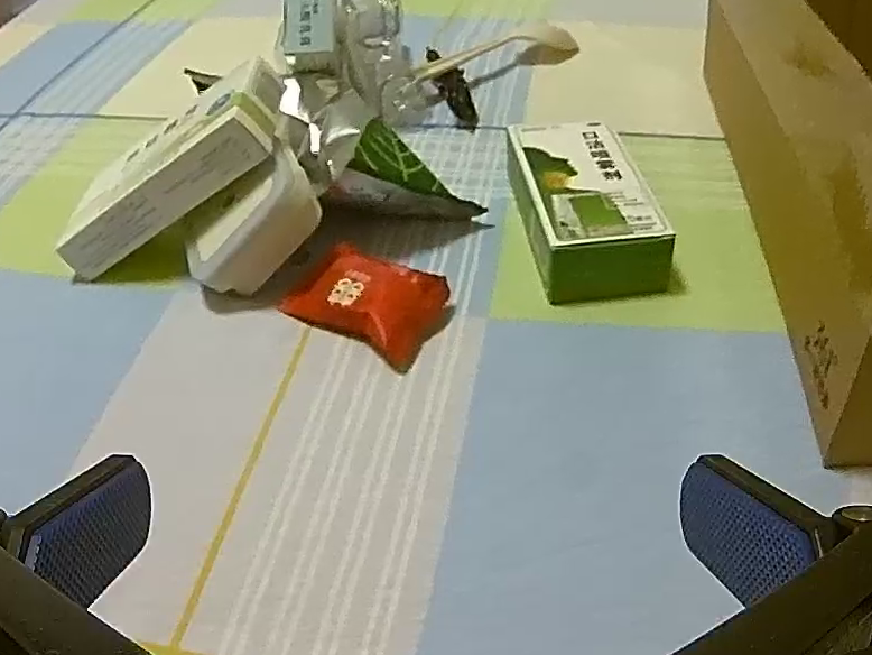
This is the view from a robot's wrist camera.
**Moving the checked cloth located at 296,471 away from the photo's centre by pulling: which side is the puller on, right or left?**
left

**If you faced the camera, which of your ears, left or right, would be nearer to the green box located at 588,212?**
left

